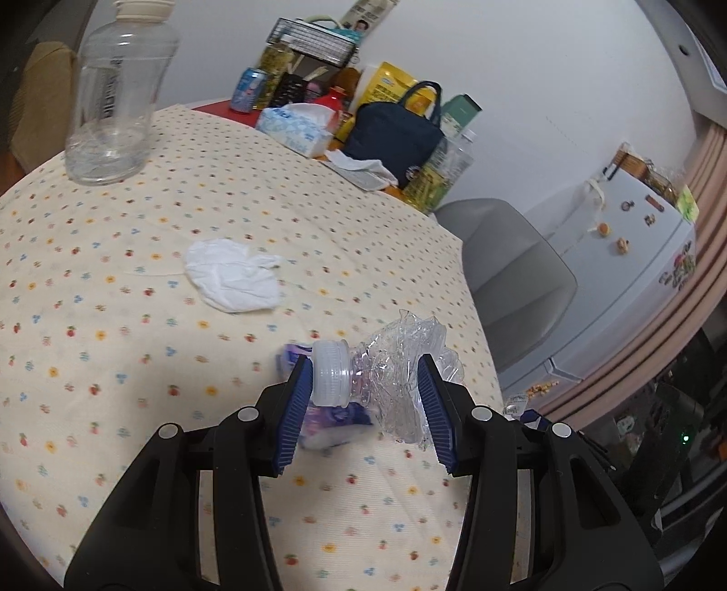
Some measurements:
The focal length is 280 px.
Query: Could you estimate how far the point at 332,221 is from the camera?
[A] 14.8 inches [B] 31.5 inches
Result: [A]
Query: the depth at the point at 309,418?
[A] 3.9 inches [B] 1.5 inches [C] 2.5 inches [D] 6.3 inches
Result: [D]
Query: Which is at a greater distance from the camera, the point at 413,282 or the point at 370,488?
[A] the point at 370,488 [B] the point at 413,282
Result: [B]
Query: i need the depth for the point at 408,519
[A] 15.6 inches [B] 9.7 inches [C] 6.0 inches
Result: [C]
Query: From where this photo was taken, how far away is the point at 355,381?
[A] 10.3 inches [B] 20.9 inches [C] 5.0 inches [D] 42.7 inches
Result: [C]
